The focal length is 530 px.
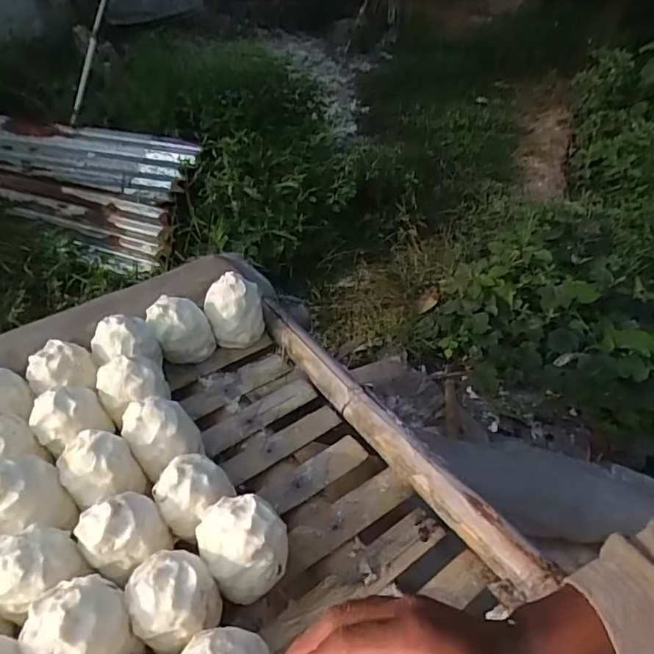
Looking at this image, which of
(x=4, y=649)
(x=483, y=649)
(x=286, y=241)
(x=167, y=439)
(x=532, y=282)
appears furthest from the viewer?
(x=286, y=241)

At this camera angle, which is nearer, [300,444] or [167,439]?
[167,439]

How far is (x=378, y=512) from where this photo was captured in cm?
66.1

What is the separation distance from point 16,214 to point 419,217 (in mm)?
1771

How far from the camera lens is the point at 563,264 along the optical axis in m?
1.966

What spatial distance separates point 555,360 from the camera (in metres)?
1.648

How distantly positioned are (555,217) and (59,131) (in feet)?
7.698

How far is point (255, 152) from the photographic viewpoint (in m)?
2.239

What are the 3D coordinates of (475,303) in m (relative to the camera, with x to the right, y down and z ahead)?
(0.505, -0.079, 1.807)

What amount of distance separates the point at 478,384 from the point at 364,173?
1202 millimetres

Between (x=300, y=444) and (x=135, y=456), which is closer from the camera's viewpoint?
(x=135, y=456)

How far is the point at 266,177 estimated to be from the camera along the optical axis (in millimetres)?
2202

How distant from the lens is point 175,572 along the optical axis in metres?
0.483

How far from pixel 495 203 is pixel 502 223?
0.242 meters

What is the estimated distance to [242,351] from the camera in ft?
2.736

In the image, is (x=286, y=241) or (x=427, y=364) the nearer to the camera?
(x=427, y=364)

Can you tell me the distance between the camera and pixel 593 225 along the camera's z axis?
2.361 meters

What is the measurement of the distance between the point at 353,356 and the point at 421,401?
303 mm

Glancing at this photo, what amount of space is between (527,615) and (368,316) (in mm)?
1742

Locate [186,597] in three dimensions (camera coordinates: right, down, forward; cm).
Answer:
(-12.5, 24.1, 47.3)

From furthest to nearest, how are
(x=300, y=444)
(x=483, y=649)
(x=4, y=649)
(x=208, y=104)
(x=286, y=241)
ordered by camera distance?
(x=208, y=104)
(x=286, y=241)
(x=300, y=444)
(x=4, y=649)
(x=483, y=649)

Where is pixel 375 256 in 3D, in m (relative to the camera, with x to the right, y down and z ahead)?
(0.209, -0.304, 2.310)

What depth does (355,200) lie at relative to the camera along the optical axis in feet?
7.809
